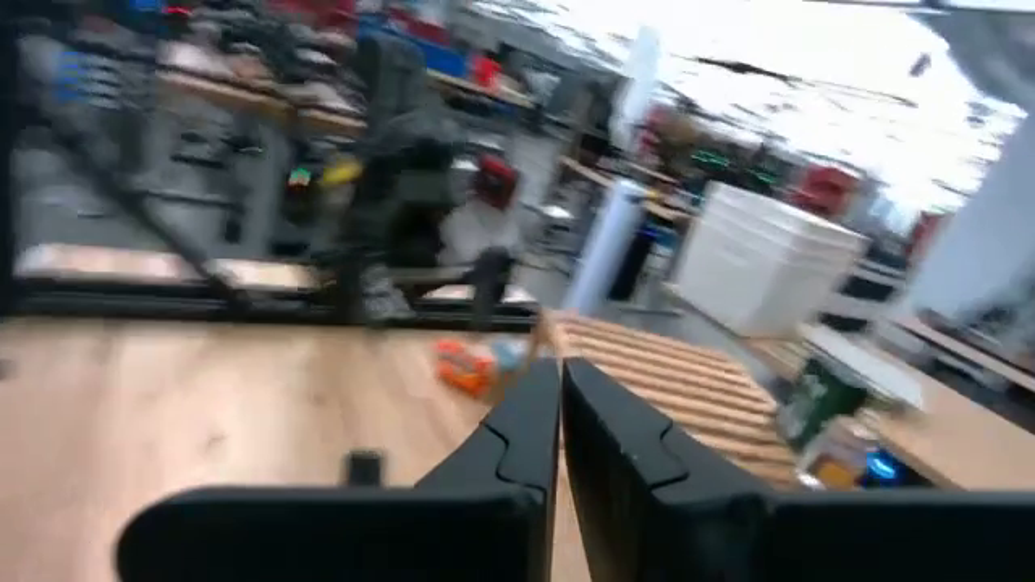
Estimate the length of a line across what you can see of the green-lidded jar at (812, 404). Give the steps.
True size ≈ 8.1 cm
Opposite edges: (783, 434), (848, 369)
Apparent size = sqrt((848 - 783)^2 + (434 - 369)^2) = 92 px
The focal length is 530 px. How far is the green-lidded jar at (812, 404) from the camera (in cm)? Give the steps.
Distance from the camera = focal length * true size / apparent size = 530 * 8.1 / 92 = 46.7 cm
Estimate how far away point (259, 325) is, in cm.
68.1
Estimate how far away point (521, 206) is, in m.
4.929
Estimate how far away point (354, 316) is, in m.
0.755
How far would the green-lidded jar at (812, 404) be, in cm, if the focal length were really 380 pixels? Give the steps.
Distance from the camera = focal length * true size / apparent size = 380 * 8.1 / 92 = 33.5 cm
